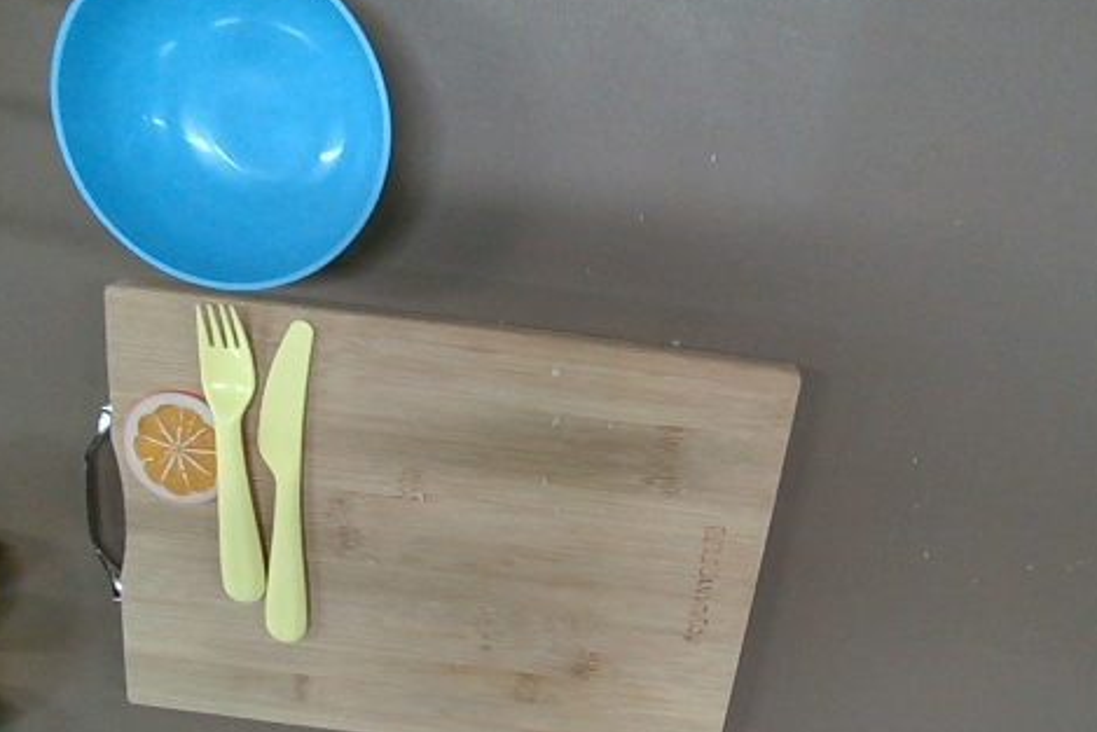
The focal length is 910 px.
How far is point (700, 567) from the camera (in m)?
0.461
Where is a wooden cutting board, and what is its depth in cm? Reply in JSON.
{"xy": [539, 506], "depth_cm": 45.3}
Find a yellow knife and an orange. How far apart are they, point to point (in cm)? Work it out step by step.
Yellow knife: pixel (284, 403), depth ≈ 43.6 cm
Orange: pixel (169, 426), depth ≈ 44.1 cm
Offset in the image plane ≈ 5.9 cm
Depth offset = 44.1 - 43.6 = 0.5 cm
Straight-line distance = √(offset in the image plane² + depth offset²) = √(5.9² + 0.5²) = 5.9 cm
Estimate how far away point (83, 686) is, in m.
0.514
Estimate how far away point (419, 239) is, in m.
0.423
